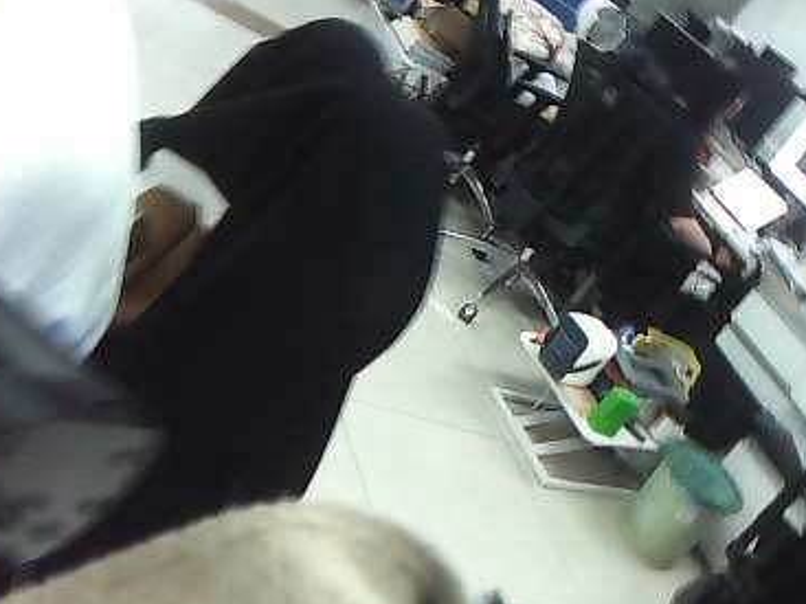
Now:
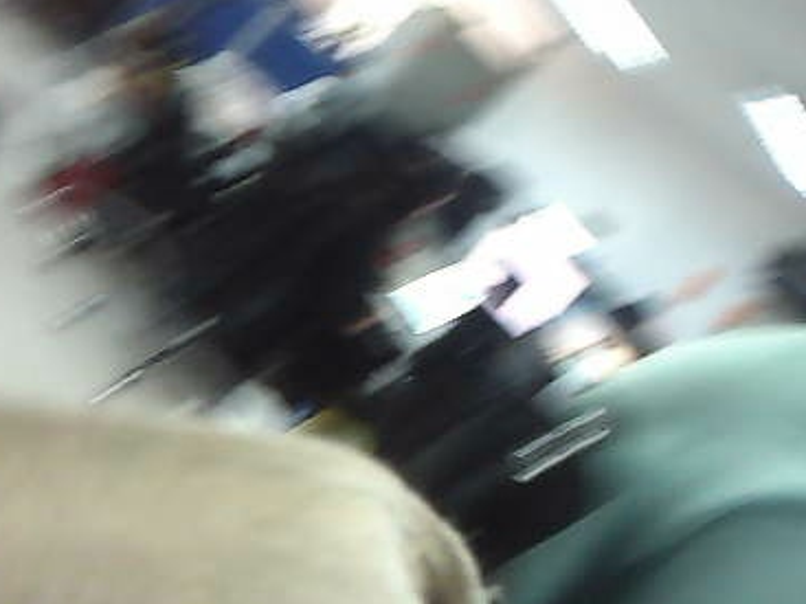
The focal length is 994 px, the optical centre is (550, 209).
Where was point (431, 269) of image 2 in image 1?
[735, 170]
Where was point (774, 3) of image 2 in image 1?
out of view
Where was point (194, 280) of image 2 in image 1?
[521, 205]
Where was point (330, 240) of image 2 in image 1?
[642, 155]
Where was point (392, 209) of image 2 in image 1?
[698, 118]
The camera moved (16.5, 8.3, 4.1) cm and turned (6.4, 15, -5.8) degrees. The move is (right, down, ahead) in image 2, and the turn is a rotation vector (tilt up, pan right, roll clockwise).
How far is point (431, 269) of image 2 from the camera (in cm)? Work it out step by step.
Same point in image 1: (735, 170)
Lens distortion: small
Without the rotation = (735, 170) rotated by (-6.4, -15, 5.8) degrees = (470, 287)
Shift in x = 470 - 431 = 39 px
Pixels from centre = 470 - 550 = -80 px
Depth = (focal length * move right - pixels from centre * move ahead) / shift = (994 * 16.5 - (-80) * 4.1) / 39 = (16401 - (-328)) / 39 = 16729 / 39 = 428.9 cm
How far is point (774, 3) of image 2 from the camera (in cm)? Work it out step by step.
Same point in image 1: out of view, so can't triangulate
Estimated depth: about 463.0 cm
